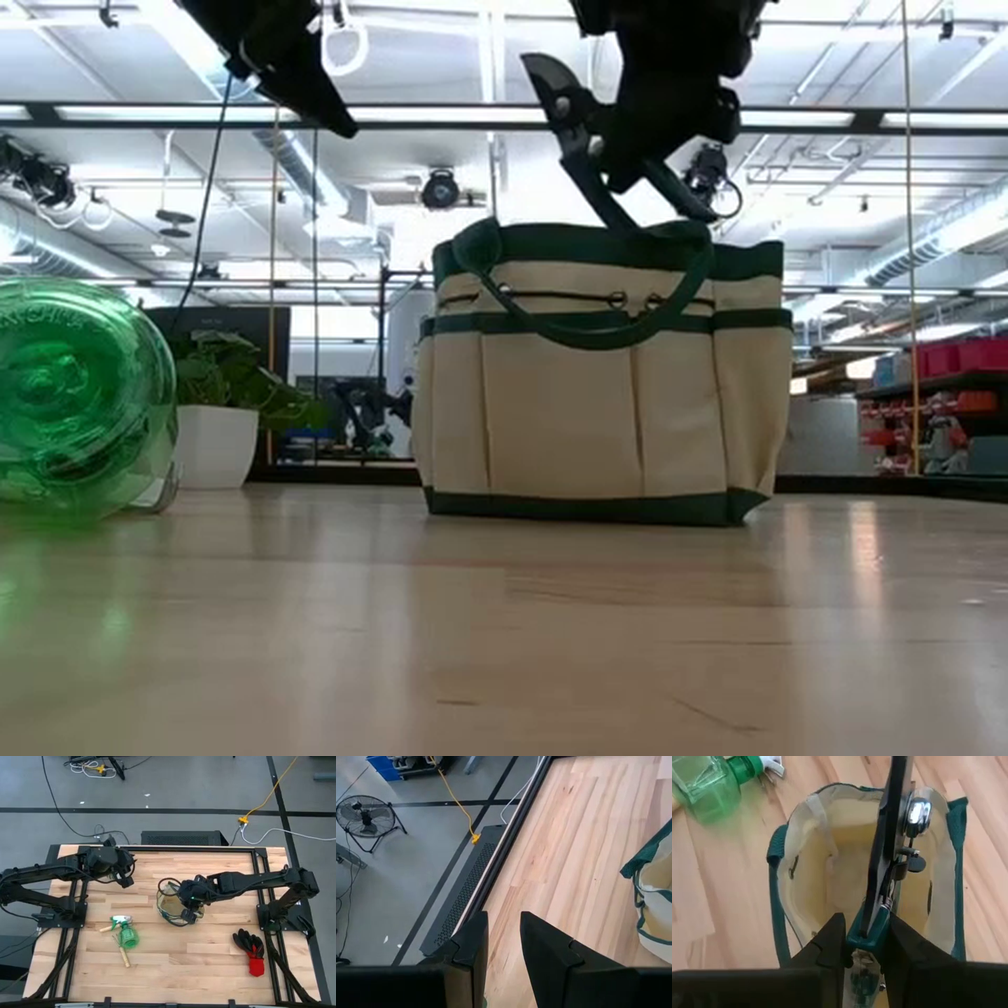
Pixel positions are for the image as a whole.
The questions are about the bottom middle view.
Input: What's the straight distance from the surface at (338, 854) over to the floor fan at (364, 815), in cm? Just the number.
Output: 47.2
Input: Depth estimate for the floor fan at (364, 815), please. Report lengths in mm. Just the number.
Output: 2175
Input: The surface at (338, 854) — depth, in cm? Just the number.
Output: 214.8
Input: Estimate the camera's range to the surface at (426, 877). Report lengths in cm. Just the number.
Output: 193.7
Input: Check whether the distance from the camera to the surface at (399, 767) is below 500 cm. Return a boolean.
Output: true
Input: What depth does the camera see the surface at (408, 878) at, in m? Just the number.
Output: 2.022
